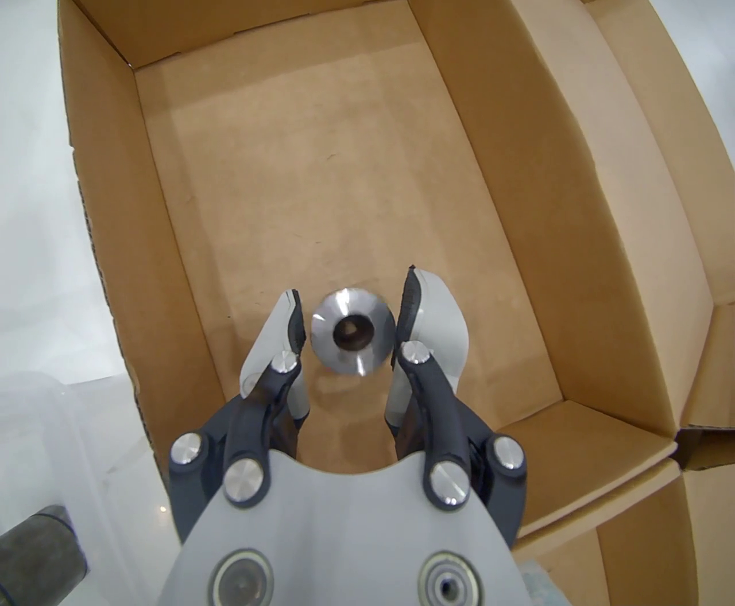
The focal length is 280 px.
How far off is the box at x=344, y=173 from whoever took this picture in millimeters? 174
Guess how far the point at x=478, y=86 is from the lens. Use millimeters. 154
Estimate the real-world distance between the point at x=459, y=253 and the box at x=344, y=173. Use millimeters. 90
